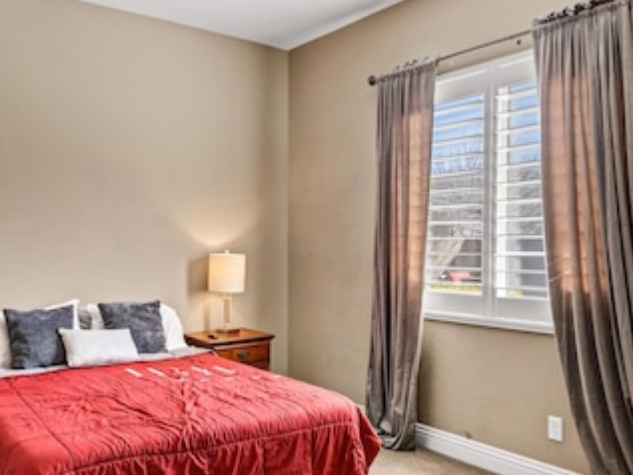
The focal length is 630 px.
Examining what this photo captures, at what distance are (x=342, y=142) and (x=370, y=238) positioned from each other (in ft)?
2.65

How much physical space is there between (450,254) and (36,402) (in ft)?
8.46

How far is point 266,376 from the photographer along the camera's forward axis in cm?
337

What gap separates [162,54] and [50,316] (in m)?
2.16

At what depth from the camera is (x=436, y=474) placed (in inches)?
148

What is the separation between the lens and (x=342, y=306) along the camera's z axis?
490 centimetres

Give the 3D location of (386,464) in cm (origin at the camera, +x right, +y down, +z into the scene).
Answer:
(41, 139, 388)

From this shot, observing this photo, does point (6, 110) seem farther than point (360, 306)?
No

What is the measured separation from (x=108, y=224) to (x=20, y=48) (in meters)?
1.30

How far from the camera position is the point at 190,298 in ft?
15.9

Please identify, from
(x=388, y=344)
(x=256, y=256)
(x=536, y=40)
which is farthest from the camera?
(x=256, y=256)

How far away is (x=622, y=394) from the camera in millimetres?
3120

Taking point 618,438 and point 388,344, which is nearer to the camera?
point 618,438

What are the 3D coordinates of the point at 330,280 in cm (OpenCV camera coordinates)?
(9, 34, 500)

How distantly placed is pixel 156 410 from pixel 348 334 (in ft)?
7.61

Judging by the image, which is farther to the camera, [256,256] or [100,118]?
[256,256]

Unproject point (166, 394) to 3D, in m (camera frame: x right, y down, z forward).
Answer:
(-0.74, 0.77, 2.99)

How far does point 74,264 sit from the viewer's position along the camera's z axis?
4.23 metres

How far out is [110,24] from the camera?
4428mm

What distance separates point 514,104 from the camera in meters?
3.76

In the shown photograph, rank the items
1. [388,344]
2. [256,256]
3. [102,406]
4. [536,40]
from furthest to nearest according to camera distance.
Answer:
[256,256], [388,344], [536,40], [102,406]

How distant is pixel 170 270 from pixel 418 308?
6.16 feet

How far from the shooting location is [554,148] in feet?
11.3
